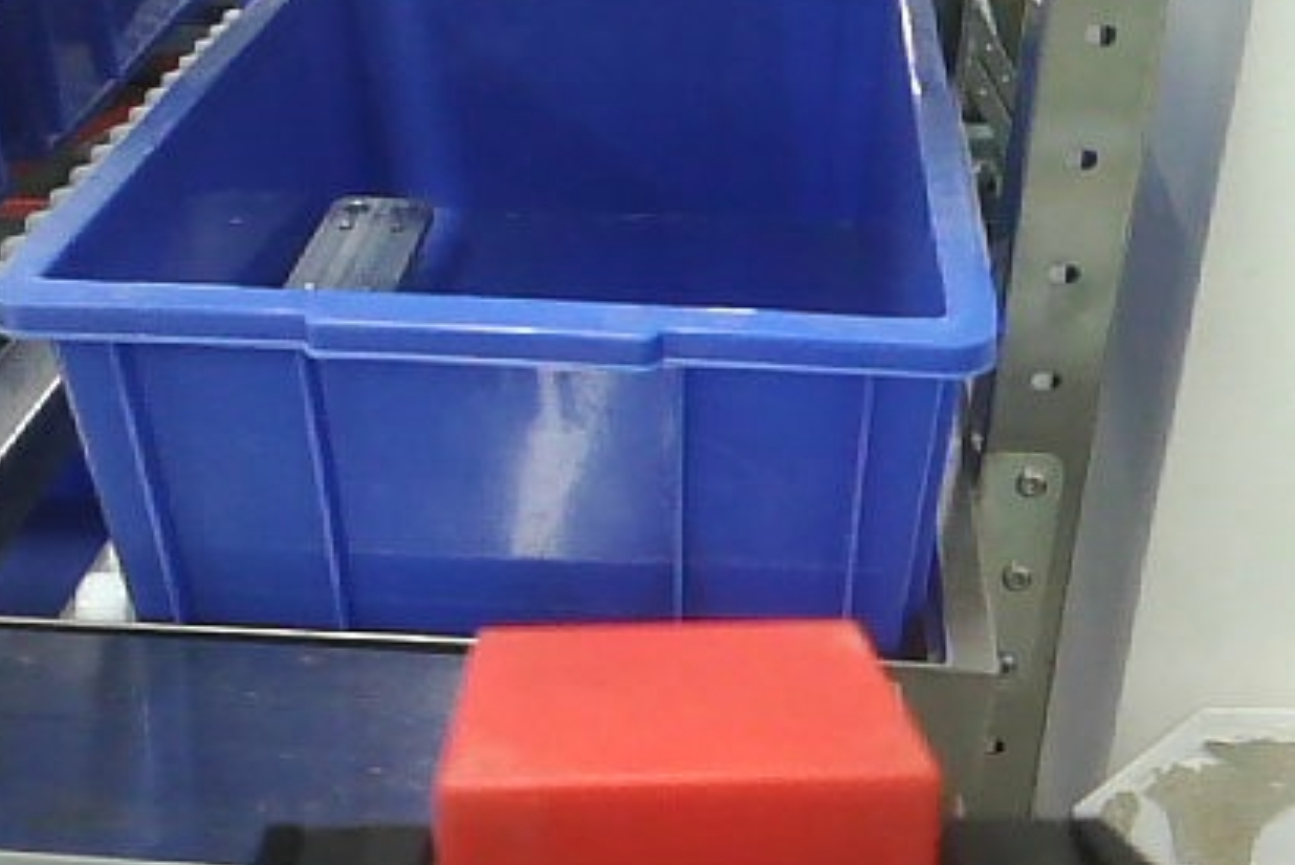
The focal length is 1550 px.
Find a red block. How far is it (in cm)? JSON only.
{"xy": [693, 809], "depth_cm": 9.8}
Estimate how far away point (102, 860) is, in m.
0.45
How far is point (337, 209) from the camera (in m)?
0.84
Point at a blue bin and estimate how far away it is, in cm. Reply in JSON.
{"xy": [664, 369], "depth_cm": 53.4}
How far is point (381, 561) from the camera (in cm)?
59.8
